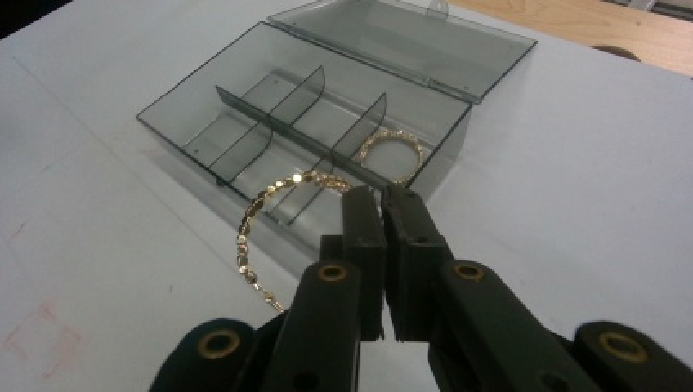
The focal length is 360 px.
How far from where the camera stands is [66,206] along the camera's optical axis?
0.261 metres

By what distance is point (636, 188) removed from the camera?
0.211 metres

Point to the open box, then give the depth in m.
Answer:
(245, 115), 0.274 m

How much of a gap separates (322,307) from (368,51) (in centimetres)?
28.7

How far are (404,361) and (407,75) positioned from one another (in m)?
0.165

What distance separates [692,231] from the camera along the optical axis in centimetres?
19.4

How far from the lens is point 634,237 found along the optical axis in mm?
196

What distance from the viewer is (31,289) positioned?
229 millimetres

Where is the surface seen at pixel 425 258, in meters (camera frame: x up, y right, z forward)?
(-0.013, 0.017, 0.074)

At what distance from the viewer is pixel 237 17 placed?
1.203 ft

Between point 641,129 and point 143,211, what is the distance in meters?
0.343

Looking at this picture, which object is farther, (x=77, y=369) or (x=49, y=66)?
(x=49, y=66)

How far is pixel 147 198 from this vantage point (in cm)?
25.5

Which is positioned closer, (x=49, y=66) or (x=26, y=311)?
(x=26, y=311)

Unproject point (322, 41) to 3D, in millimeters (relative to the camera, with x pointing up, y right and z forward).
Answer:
(112, -17, 258)

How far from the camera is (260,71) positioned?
1.011 feet

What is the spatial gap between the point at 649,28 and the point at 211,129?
15.38 inches

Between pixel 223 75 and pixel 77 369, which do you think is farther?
pixel 223 75
